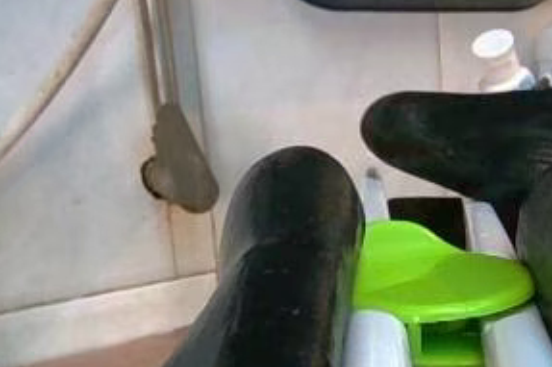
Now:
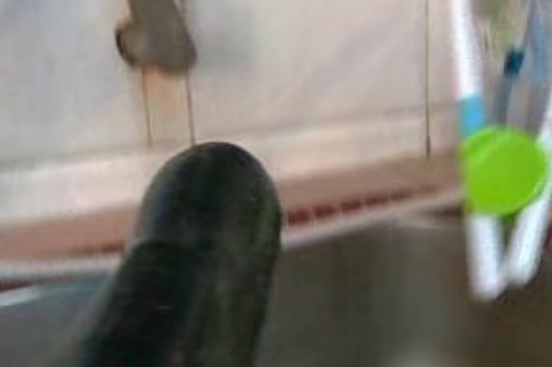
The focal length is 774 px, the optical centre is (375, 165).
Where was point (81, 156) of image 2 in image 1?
[109, 290]
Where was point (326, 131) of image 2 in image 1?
hidden
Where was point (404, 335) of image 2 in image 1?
out of view
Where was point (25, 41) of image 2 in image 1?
[55, 183]
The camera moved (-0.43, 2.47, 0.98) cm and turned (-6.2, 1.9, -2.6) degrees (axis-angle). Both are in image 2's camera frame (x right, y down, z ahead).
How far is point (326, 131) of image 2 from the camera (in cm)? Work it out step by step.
Match in image 1: hidden, so can't triangulate
Depth ≈ 57.9 cm
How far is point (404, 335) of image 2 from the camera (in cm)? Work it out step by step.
Match in image 1: out of view, so can't triangulate
Depth ≈ 52.7 cm
